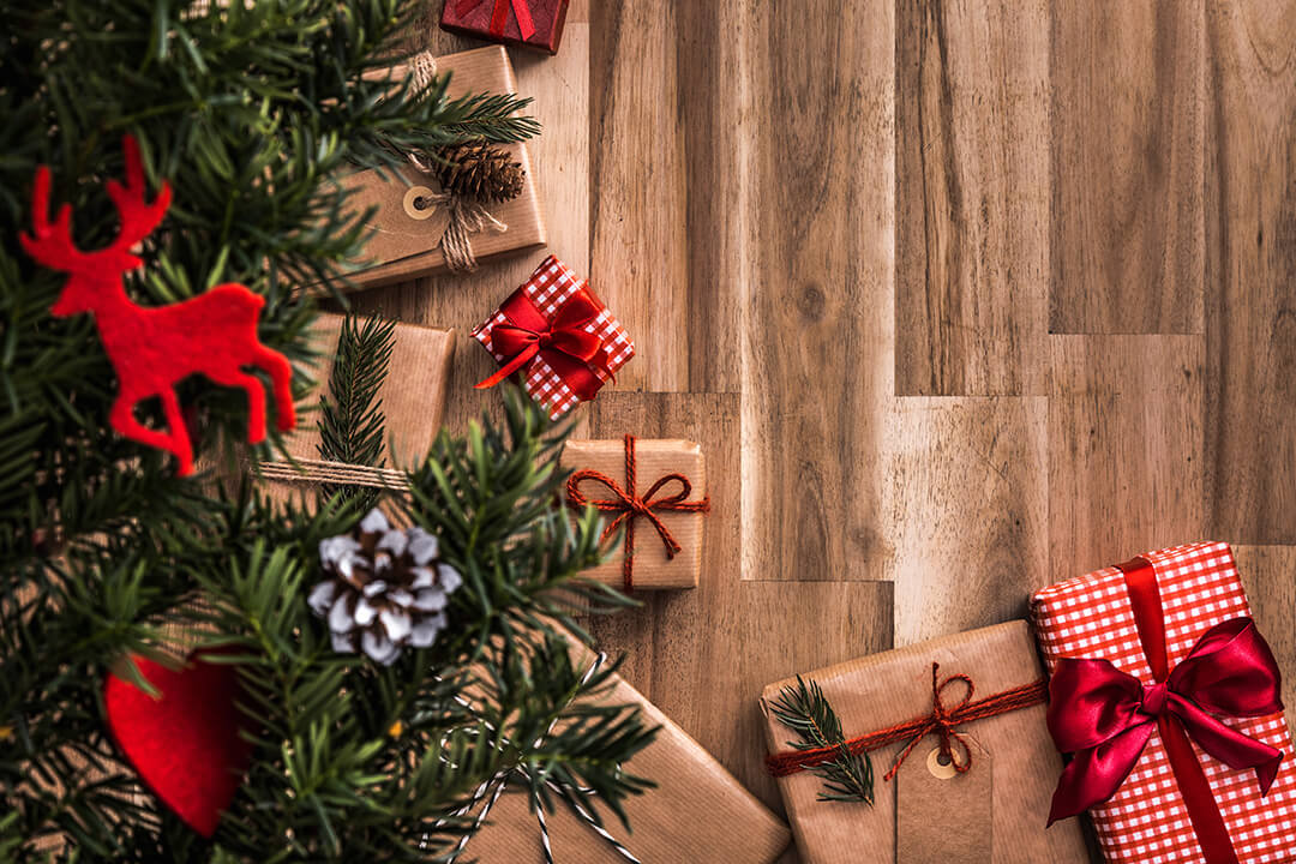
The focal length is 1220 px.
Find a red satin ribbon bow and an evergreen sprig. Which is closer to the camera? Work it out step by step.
Red satin ribbon bow: at (1137, 709), depth ~ 83.4 cm
Evergreen sprig: at (357, 401), depth ~ 66.7 cm
Compare the depths: 66.7 < 83.4
Closer: evergreen sprig
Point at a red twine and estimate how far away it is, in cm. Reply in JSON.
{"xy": [921, 729], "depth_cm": 85.3}
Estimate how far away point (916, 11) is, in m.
0.907
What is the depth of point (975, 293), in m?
0.909
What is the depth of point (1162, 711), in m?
0.840
